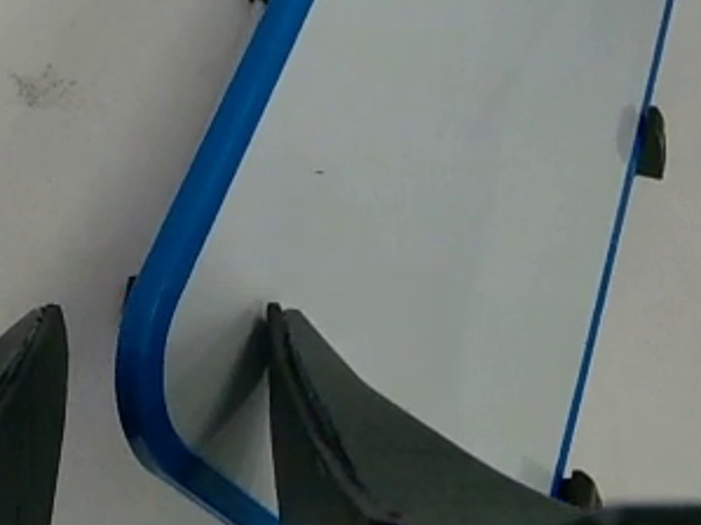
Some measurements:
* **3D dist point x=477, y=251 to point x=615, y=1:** 0.139 m.
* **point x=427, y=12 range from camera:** 0.195 m.
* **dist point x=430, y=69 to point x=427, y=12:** 0.012 m.
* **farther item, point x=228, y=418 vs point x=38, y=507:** Point x=228, y=418.
